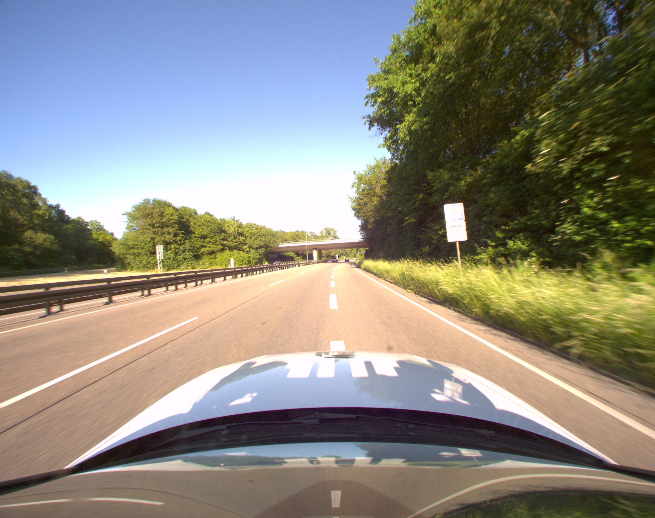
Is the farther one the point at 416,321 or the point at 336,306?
the point at 336,306

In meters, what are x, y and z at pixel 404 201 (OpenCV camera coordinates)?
(6.39, -4.70, 20.27)

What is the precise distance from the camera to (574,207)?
703 centimetres

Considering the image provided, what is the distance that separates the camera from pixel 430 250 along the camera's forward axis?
1727 centimetres

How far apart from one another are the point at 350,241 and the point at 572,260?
6822 cm

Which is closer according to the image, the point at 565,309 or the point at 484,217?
the point at 565,309

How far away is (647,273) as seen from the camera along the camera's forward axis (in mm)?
4958

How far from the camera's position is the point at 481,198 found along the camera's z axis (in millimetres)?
11643

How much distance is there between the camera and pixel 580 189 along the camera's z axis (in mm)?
6592

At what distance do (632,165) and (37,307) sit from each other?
60.5 feet

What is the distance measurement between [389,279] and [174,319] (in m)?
12.5

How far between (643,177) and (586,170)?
3.60 ft

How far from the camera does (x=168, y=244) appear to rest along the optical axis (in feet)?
212

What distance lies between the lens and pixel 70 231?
7951 cm

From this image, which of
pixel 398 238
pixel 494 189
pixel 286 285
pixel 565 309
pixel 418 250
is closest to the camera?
pixel 565 309

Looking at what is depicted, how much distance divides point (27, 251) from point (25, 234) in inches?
439

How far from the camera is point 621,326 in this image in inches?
122

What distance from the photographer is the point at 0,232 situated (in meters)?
53.2

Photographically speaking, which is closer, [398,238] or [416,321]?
[416,321]

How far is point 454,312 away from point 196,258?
66643mm

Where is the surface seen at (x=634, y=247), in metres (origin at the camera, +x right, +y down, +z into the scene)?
(7.01, -0.26, 5.45)

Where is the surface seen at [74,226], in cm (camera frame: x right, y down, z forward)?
(-8161, -1023, 8078)

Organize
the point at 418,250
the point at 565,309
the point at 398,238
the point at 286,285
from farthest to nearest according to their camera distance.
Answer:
1. the point at 398,238
2. the point at 418,250
3. the point at 286,285
4. the point at 565,309
